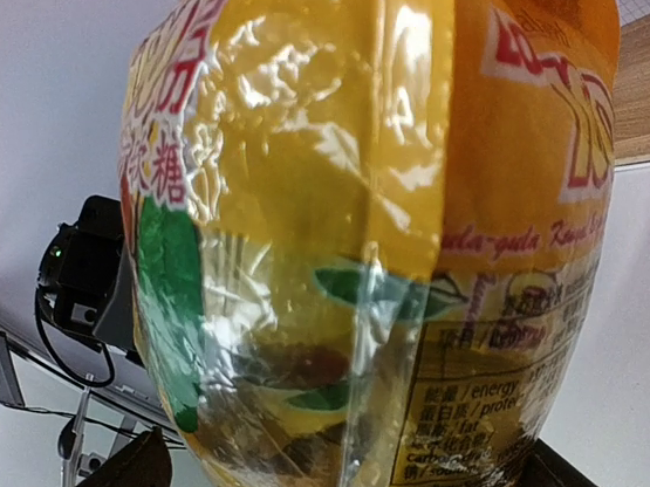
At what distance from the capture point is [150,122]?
0.07 metres

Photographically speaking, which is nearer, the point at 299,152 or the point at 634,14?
the point at 299,152

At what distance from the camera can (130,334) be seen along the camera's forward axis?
0.15m

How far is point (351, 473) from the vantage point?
6.4 centimetres

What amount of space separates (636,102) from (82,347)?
85.6 centimetres

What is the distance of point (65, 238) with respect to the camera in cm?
23.6

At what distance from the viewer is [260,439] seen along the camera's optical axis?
2.69 inches

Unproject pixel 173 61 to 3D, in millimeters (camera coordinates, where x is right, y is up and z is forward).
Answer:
(-28, 34, 66)

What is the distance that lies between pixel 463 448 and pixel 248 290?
45 millimetres

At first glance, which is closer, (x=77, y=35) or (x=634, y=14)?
(x=634, y=14)

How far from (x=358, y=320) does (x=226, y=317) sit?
0.02 m

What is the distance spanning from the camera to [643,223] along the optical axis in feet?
0.77

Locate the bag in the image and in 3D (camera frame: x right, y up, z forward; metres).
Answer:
[364, 240], at (0.005, 0.000, 0.054)

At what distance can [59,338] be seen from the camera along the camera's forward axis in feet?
2.01

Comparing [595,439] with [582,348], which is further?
[582,348]

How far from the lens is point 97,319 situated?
14.6cm

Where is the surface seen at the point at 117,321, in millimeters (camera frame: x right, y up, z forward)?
(-83, -31, 144)
